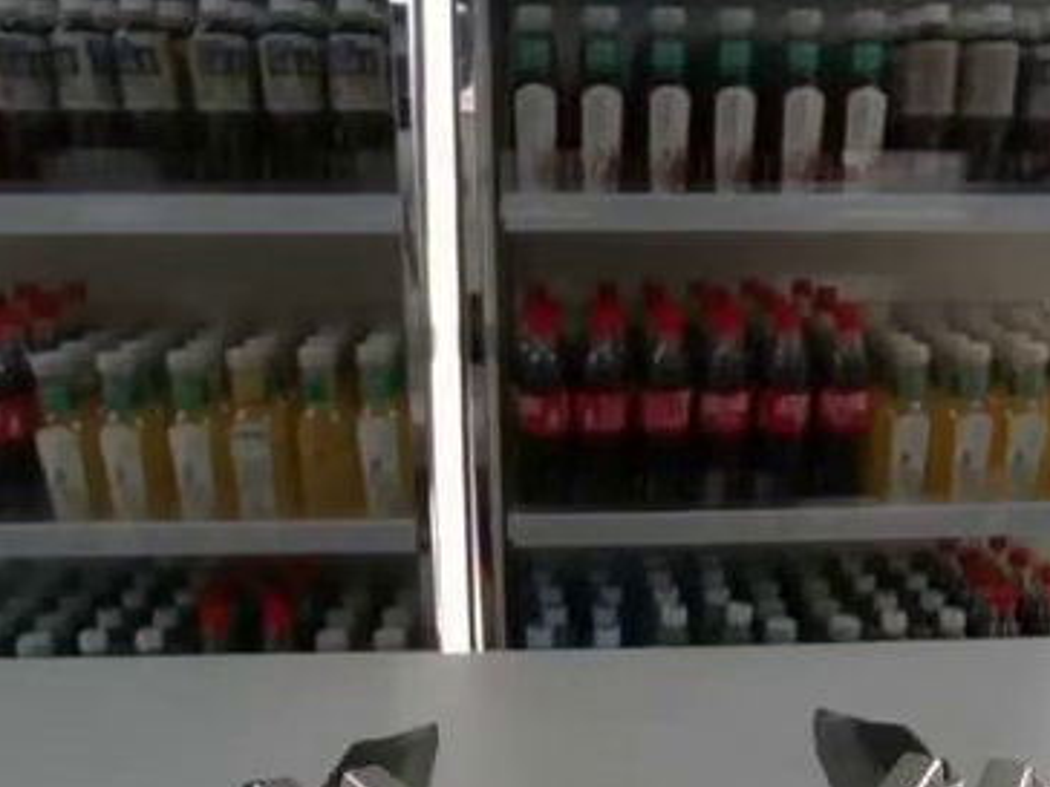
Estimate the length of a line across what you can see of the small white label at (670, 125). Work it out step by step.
Physical size ≈ 10.8 cm
Edge pixels: (670, 87), (670, 191)
Size in the image = 191 − 87 = 104 px
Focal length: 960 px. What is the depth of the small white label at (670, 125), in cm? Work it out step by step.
Depth = focal length × physical size ÷ size in the image = 960 × 10.8 ÷ 104 = 99.7 cm
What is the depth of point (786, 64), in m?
1.052
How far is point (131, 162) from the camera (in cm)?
102.5
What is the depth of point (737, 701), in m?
0.540
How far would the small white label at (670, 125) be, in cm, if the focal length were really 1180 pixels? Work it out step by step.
Depth = focal length × physical size ÷ size in the image = 1180 × 10.8 ÷ 104 = 122.5 cm
